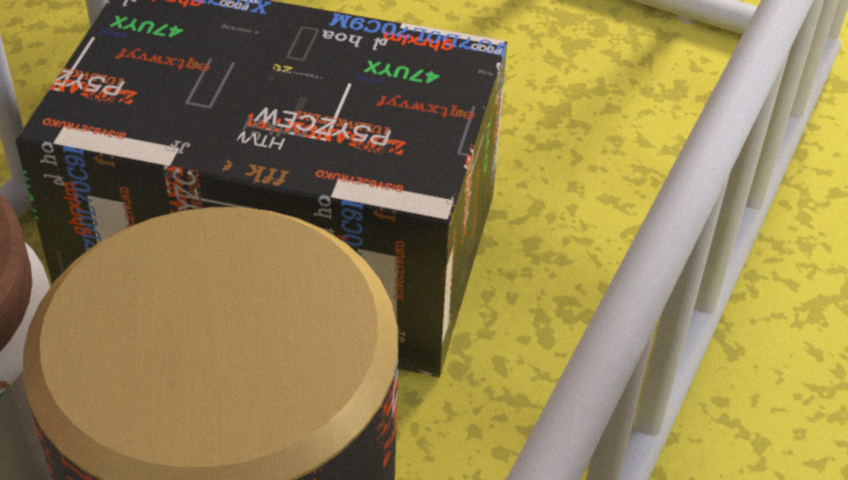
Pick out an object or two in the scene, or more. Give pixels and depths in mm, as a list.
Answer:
- box (279,139): 370 mm

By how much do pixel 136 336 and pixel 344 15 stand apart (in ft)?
0.56

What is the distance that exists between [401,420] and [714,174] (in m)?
0.15

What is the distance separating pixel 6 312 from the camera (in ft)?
0.92

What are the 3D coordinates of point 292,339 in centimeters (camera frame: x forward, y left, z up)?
(26.7, 2.6, -1.9)

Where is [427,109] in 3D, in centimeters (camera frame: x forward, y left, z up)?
(38.0, -0.1, 3.6)

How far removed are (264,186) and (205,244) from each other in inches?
3.00

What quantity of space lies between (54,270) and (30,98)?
0.10 meters

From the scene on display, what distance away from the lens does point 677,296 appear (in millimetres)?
330

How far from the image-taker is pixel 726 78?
29.6cm

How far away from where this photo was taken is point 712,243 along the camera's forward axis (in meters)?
0.38

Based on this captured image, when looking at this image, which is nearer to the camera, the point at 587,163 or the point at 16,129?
the point at 16,129

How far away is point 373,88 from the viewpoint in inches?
15.17

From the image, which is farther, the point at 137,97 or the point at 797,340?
the point at 797,340

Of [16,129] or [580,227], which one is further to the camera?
[580,227]

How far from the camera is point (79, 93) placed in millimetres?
380

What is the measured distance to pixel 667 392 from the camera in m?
0.36

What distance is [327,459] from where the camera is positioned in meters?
0.25
